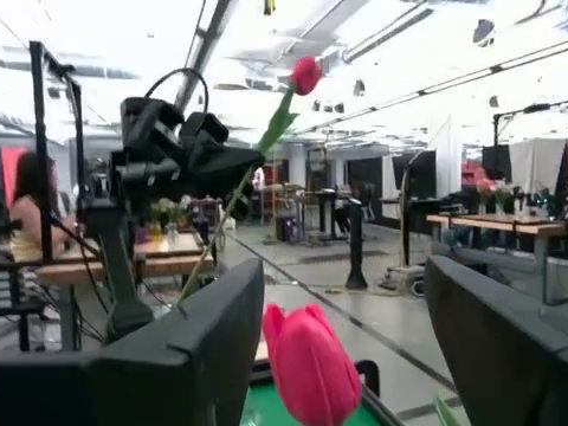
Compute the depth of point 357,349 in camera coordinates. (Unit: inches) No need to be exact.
roughly 107 inches
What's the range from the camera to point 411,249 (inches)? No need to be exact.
roughly 187 inches
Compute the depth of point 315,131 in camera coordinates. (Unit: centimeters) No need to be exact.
roughly 567 centimeters
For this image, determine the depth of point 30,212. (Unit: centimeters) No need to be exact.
roughly 197 centimeters
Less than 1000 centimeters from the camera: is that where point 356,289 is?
yes
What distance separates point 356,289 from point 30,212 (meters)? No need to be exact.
roughly 3.03 meters
